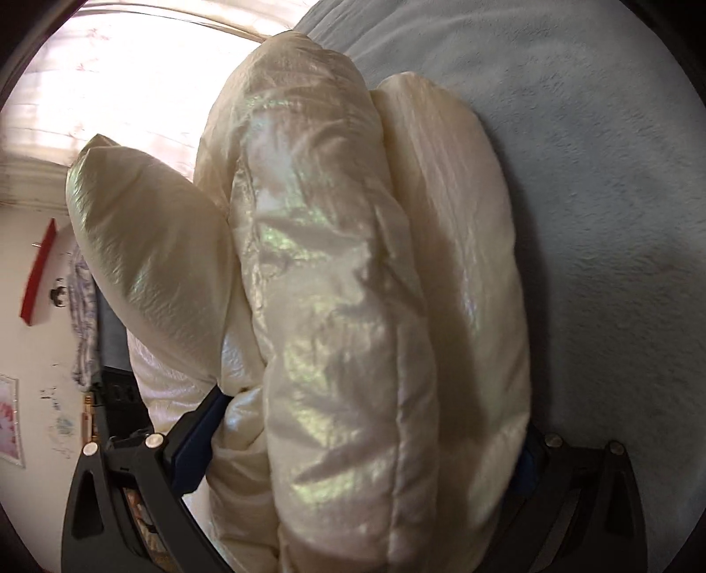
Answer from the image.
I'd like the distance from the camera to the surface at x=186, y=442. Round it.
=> Around 7 cm.
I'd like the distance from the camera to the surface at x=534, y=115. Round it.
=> Around 7 cm.
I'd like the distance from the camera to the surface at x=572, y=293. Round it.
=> Around 7 cm.
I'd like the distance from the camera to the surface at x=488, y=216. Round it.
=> Around 8 cm.
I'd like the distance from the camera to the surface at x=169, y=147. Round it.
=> Around 97 cm.
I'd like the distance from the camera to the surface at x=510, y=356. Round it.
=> Around 7 cm.
